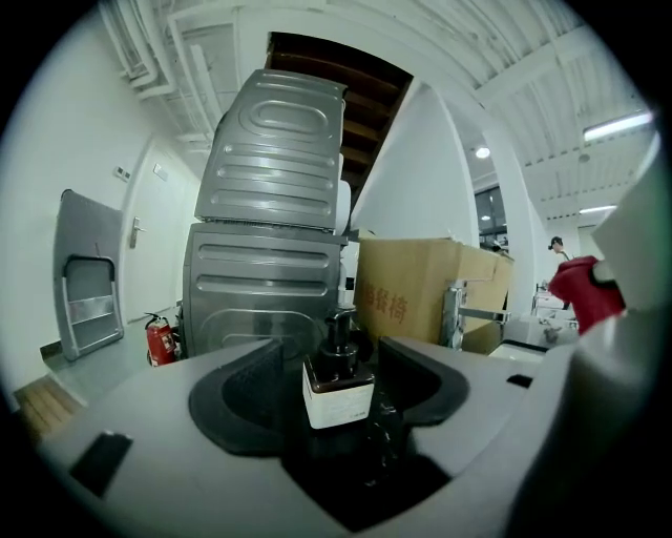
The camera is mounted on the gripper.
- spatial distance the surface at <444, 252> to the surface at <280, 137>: 25.9 inches
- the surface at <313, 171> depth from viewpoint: 20.0 inches
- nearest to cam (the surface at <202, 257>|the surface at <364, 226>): the surface at <202, 257>
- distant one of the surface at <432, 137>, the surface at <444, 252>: the surface at <432, 137>
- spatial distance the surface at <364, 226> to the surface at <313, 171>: 61.9 inches
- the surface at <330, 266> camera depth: 20.6 inches
